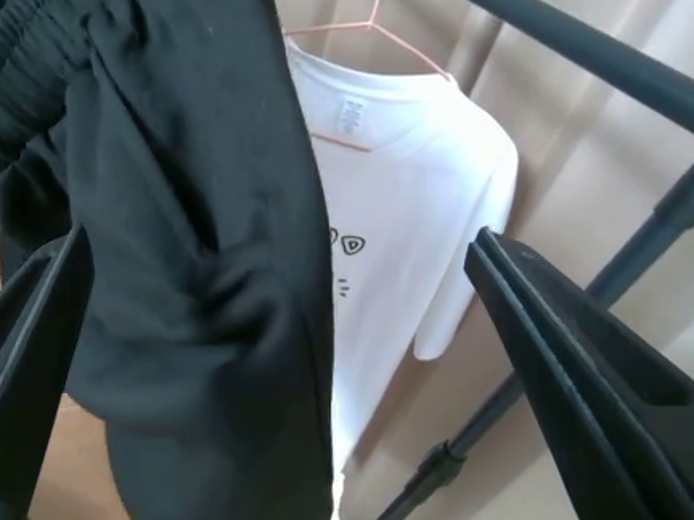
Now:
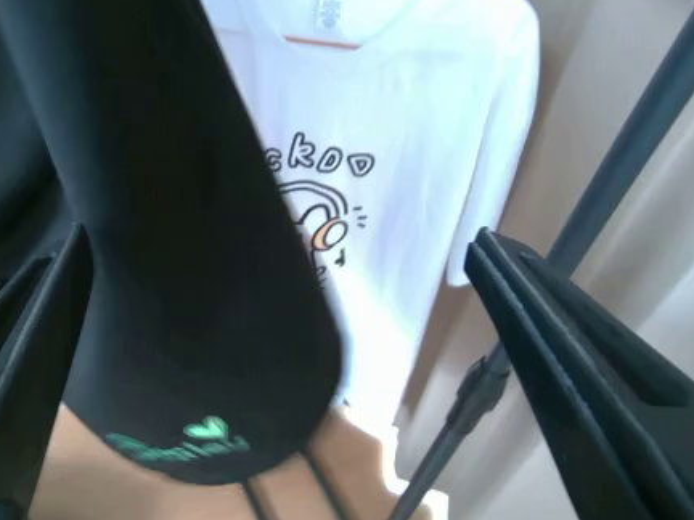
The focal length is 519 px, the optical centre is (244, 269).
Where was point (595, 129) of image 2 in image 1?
[553, 250]
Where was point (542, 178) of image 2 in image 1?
hidden
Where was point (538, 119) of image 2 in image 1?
[508, 232]
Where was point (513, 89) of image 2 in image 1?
[491, 205]
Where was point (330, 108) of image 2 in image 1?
[335, 195]
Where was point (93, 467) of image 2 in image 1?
[44, 485]
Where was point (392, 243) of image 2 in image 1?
[368, 314]
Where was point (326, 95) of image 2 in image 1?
[334, 184]
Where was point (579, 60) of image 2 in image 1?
[547, 192]
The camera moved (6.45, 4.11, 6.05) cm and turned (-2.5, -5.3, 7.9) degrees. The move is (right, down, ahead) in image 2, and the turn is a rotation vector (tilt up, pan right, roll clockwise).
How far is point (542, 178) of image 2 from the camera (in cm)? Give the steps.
Same point in image 1: hidden, so can't triangulate
Depth ≈ 61.2 cm
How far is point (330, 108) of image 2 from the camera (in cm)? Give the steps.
Same point in image 1: (335, 195)
Lens distortion: small
With the camera's turn undone = (335, 195) rotated by (2.5, 5.3, -7.9) degrees = (373, 155)
Parallax in y = 155 - 108 = 47 px
Pixels from centre = 155 - 269 = -114 px
Depth = (focal length · move down - pixels from centre · move ahead) / parallax = (519 · 4.11 - (-114) · 6.05) / 47 = (2133.09 - (-689.7)) / 47 = 2822.79 / 47 = 60.1 cm
